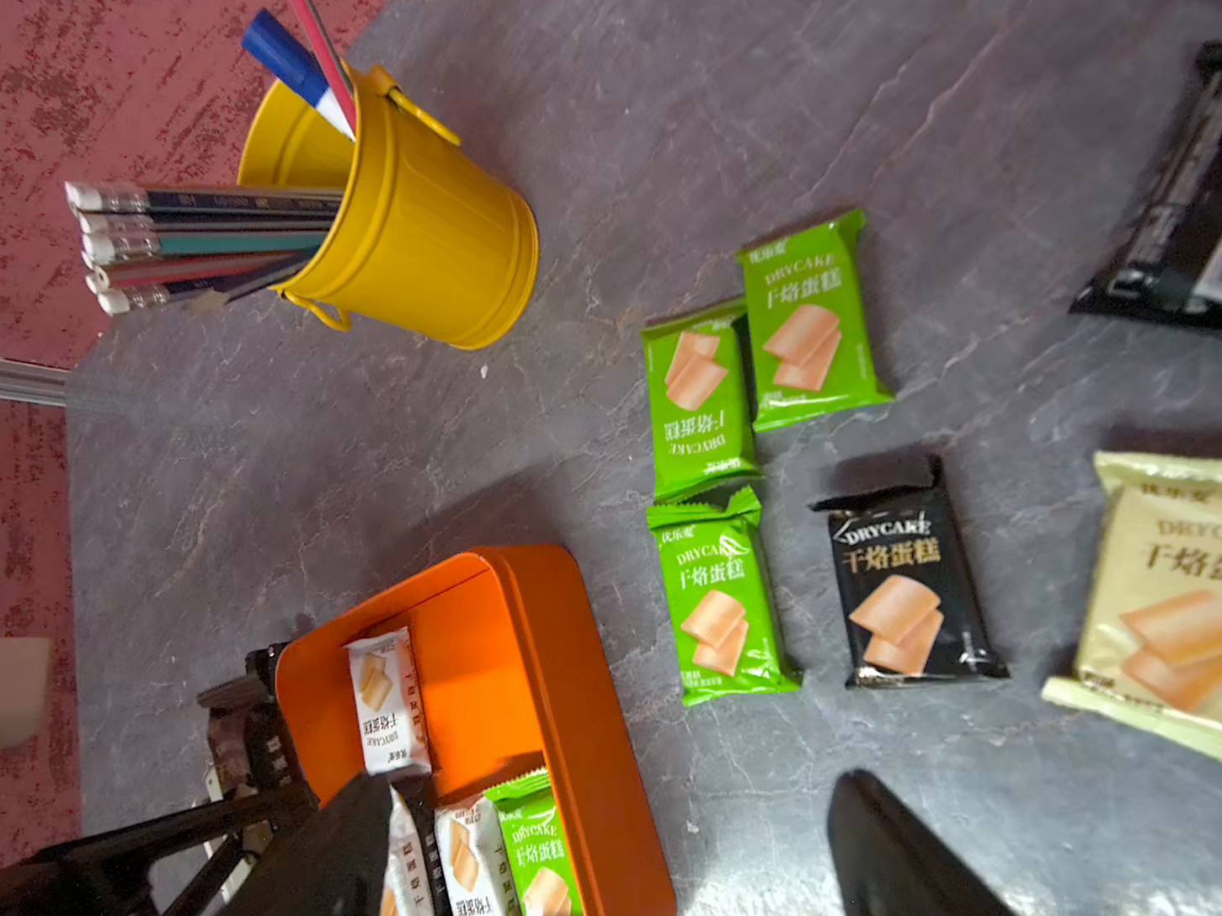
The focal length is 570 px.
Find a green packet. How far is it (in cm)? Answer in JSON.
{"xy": [806, 310], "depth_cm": 22.6}
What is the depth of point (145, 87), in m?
0.444
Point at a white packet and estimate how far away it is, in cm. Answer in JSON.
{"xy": [379, 657], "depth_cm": 34.6}
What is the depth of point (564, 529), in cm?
30.1
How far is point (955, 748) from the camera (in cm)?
20.6
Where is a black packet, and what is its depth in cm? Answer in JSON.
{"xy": [895, 534], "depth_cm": 20.3}
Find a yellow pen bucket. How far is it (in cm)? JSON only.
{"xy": [424, 260], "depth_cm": 26.3}
